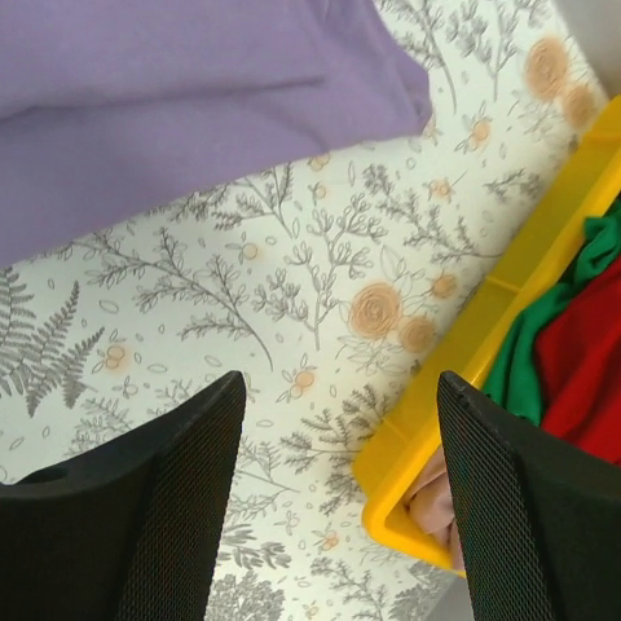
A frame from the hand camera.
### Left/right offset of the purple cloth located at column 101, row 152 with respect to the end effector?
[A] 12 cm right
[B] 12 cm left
[B]

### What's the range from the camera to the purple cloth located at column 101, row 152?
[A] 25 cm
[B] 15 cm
[A]

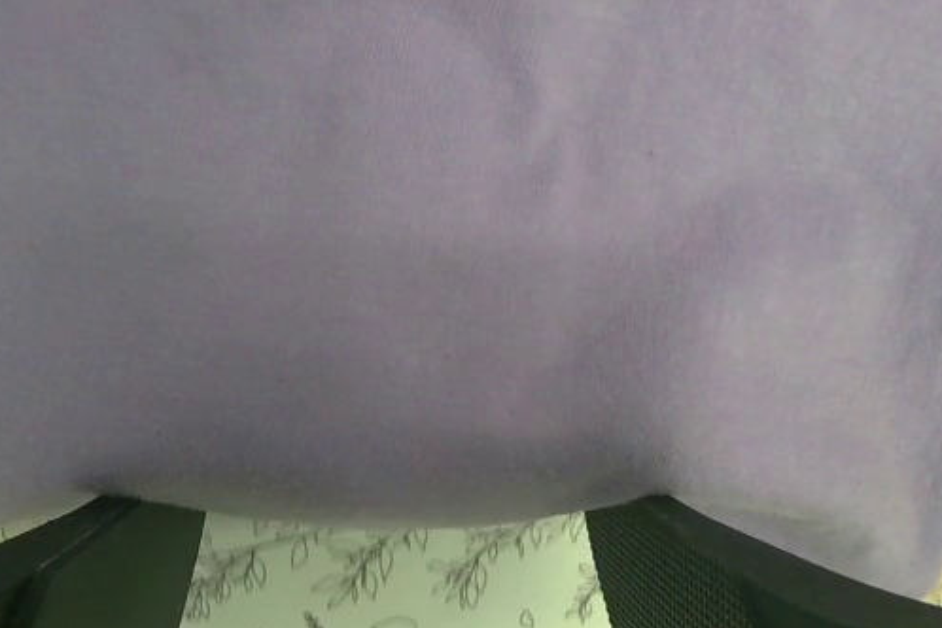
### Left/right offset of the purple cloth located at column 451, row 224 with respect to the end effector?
1 cm right

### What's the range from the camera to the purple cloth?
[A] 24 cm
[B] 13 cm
[B]

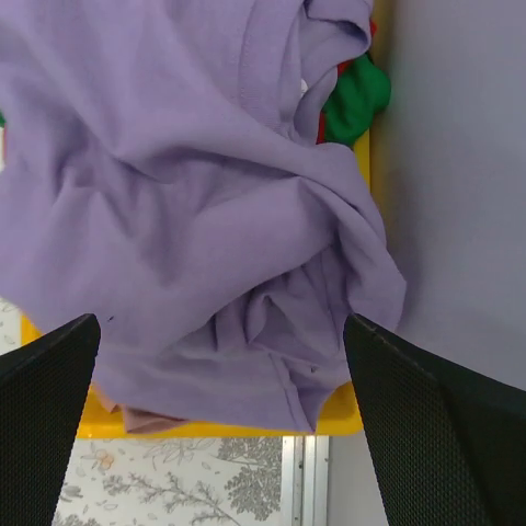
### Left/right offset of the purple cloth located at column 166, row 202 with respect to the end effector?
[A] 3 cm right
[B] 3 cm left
[B]

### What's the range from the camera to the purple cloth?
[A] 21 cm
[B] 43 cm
[A]

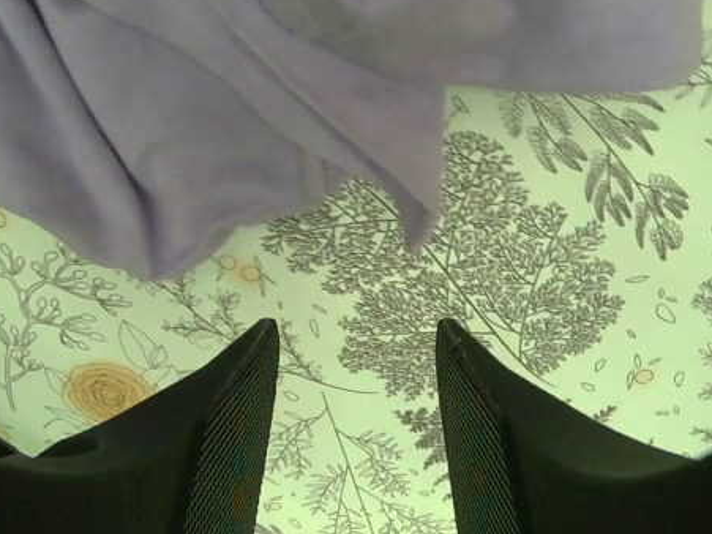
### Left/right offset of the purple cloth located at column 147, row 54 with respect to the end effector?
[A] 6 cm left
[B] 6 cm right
[A]

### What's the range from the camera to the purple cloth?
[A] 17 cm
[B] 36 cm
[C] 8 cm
[A]

